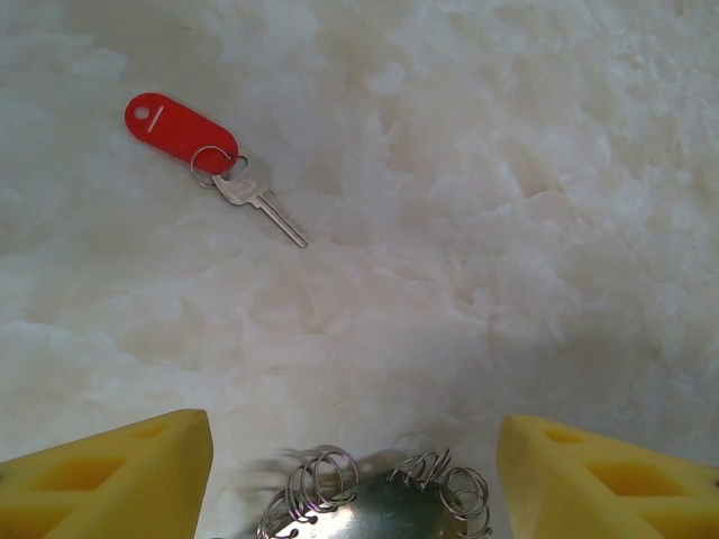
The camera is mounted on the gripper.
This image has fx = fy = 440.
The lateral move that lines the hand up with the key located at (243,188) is 2.0 inches left.
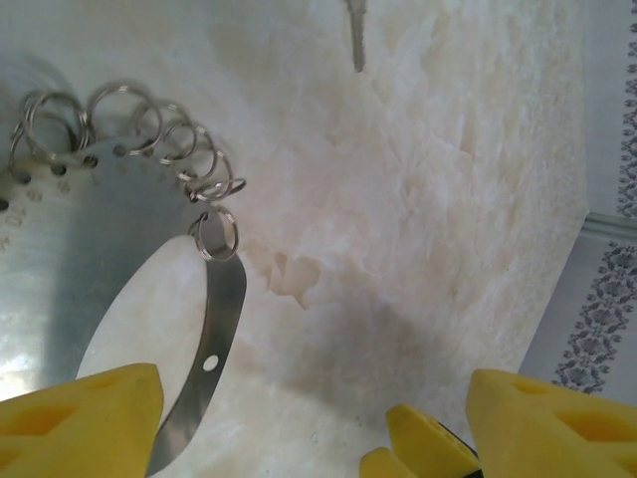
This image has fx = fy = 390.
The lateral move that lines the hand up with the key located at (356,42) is 0.8 inches right.
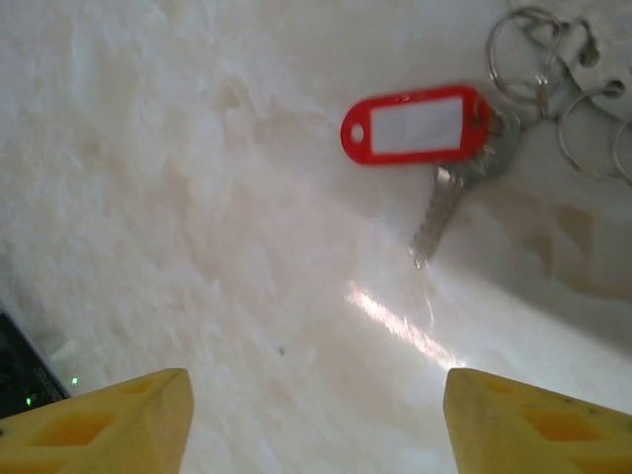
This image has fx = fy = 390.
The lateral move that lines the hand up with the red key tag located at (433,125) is 1.4 inches right.
